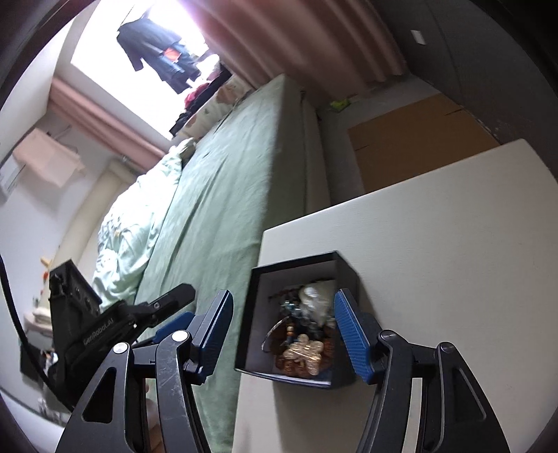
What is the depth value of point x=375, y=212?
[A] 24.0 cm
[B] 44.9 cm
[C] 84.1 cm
A

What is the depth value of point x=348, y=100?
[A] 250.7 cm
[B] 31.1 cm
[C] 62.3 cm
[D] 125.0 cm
D

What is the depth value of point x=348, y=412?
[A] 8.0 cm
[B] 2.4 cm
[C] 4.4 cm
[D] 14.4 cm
D

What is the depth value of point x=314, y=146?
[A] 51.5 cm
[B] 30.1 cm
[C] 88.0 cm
C

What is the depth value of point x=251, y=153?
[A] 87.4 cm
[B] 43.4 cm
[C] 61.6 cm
C

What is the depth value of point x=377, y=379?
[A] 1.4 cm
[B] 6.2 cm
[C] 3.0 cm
B

